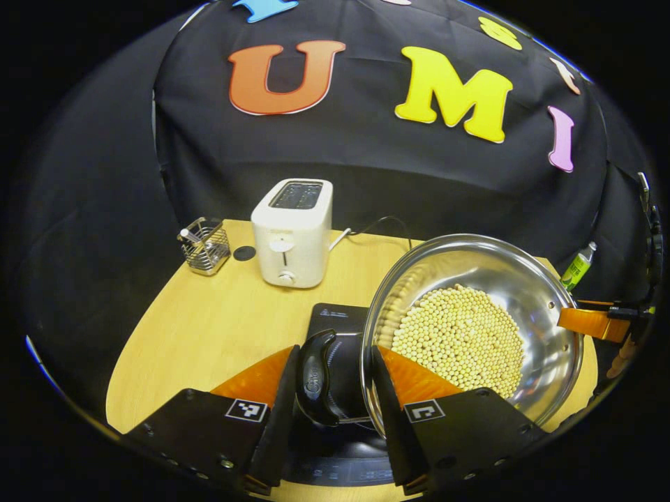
Estimate how far from the lens point (x=367, y=166) is. Use inches.
Answer:
It's 22.5 inches away.
How much distance lies between the wooden table at pixel (x=212, y=335) and the white toaster at pixel (x=292, y=233), point to point? Use inches.
Answer:
9.2 inches or so.
Which is farther from the spot the photo was taken from, the steel pot at pixel (x=477, y=321) or the black induction cooktop at pixel (x=340, y=319)?
Answer:
The black induction cooktop is further away.
What distance is the wooden table at pixel (x=212, y=335) from the camera at? Use inches.
Answer:
Looks like 11.9 inches.
If you measured from the camera, would the white toaster at pixel (x=292, y=233) or point (x=406, y=288) be closer?
Answer:
I'd say point (x=406, y=288).
Given point (x=243, y=173) and point (x=230, y=336), return the one farther from the camera.
Answer:
My answer is point (x=243, y=173).
How far is point (x=483, y=362) from me, looking through this camera? Use inches.
Answer:
It's roughly 6.7 inches from the lens.
camera to point (x=432, y=192) distance pls
Use inches.
Answer:
The camera is 23.7 inches from point (x=432, y=192).
